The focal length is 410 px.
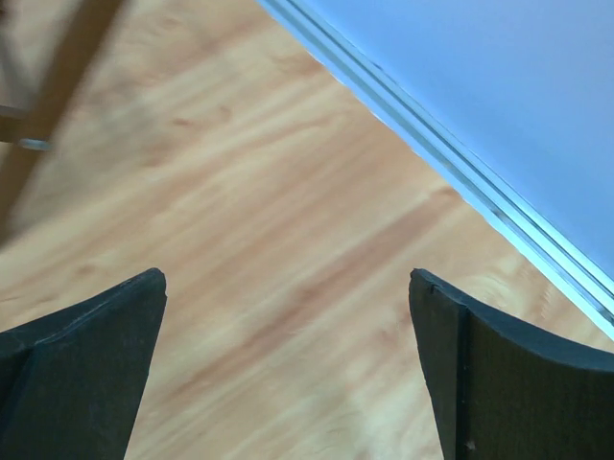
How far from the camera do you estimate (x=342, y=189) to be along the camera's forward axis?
32.8 centimetres

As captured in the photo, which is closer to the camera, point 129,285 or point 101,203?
point 129,285

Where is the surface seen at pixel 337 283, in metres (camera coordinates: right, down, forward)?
(0.022, 0.038, 0.296)

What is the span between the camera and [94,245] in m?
0.298

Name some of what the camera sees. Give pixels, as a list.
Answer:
- metal rail [476,192]

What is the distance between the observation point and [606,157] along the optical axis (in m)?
0.304

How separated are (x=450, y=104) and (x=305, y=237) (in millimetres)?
206

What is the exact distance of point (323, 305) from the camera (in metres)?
0.288

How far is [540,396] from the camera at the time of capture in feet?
0.223

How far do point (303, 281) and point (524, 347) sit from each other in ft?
0.723

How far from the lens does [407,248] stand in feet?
1.014

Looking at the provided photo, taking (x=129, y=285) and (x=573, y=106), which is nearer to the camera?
(x=129, y=285)

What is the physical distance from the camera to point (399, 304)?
291 mm

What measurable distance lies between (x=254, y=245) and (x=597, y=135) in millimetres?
263

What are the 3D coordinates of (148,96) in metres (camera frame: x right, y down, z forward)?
(-0.139, -0.117, 0.357)

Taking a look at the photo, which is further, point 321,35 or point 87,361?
point 321,35

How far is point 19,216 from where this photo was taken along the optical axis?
0.304 metres

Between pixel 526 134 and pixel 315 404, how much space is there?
0.907ft
